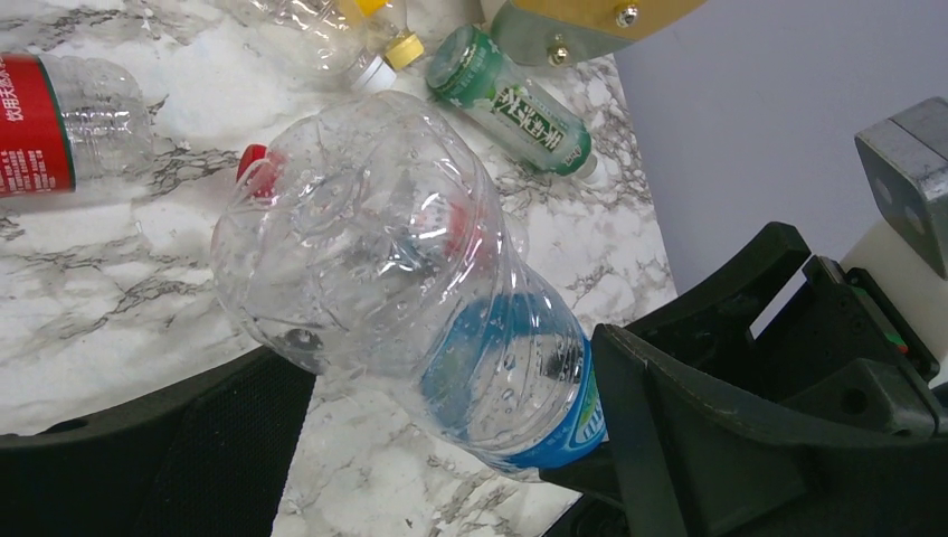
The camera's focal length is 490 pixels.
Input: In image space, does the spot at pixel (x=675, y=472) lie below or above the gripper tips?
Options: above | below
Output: below
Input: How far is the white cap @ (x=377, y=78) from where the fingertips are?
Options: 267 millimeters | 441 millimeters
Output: 267 millimeters
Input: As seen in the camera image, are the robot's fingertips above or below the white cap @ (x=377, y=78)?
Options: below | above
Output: below
